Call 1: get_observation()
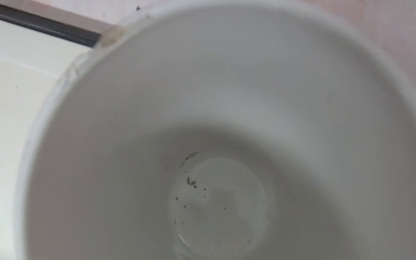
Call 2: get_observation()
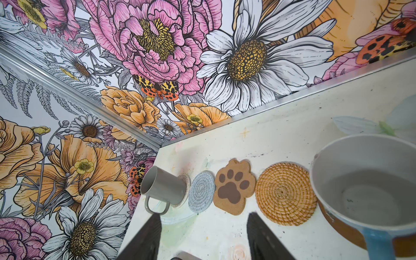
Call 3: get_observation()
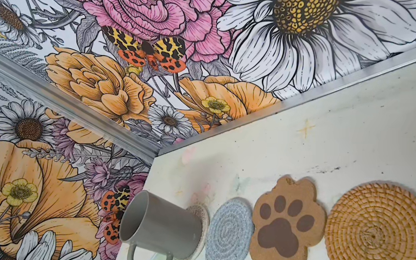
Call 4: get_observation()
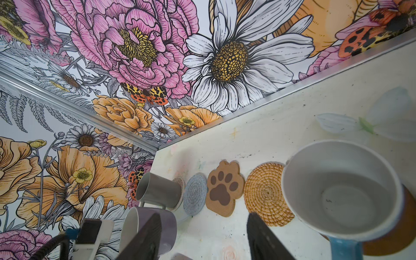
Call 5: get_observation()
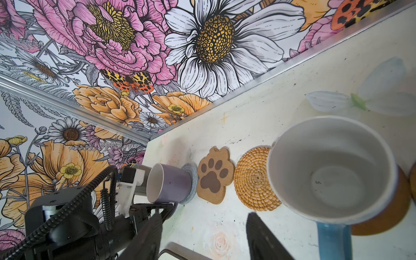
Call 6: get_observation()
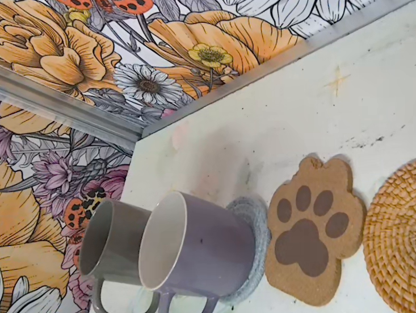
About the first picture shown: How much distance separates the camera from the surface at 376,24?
roughly 182 mm
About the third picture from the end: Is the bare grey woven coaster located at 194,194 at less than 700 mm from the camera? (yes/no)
yes
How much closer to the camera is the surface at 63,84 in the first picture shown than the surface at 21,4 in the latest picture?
494 mm
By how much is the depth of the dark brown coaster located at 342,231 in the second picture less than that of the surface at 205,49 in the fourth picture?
134 mm
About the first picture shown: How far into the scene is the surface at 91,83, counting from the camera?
roughly 69 mm
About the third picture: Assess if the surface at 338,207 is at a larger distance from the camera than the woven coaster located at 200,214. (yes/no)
no
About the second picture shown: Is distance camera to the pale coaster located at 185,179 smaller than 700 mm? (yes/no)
yes
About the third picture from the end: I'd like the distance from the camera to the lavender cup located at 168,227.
roughly 291 mm
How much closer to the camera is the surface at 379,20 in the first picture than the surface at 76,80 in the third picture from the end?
323 mm
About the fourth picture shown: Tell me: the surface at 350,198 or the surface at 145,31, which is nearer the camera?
the surface at 350,198
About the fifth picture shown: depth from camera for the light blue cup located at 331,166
roughly 185 mm
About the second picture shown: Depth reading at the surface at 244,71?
roughly 371 mm
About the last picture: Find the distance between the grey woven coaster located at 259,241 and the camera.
roughly 397 mm
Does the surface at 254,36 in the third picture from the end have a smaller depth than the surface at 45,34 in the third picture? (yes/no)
yes
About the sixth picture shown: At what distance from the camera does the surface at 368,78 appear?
roughly 344 mm
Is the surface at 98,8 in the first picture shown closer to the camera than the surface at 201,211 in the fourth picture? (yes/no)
yes
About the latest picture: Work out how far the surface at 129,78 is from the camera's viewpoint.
roughly 689 mm
